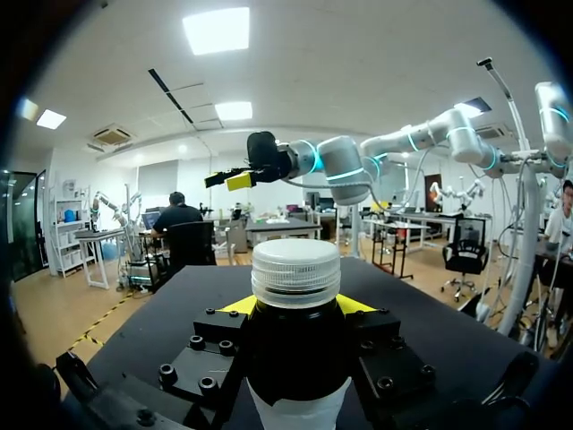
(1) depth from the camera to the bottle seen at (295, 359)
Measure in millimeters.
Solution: Depth: 70 mm.
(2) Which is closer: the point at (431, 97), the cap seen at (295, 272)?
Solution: The cap seen at (295, 272) is closer to the camera.
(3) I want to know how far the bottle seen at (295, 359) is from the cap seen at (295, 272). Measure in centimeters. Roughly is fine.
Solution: Around 4 cm.
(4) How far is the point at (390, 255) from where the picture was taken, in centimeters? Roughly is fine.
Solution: 345 cm.
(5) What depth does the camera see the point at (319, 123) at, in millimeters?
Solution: Roughly 2727 mm from the viewpoint.
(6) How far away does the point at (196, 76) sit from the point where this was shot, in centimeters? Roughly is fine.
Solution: Somewhere near 133 cm.
